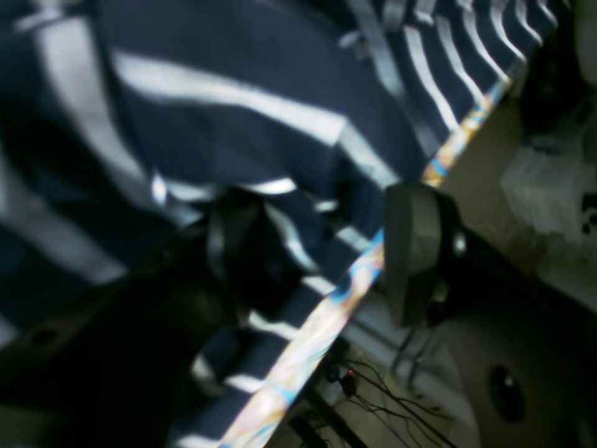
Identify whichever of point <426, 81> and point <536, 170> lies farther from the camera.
point <536, 170>
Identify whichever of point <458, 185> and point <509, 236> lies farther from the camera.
point <509, 236>
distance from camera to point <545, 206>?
approx. 1.40 metres
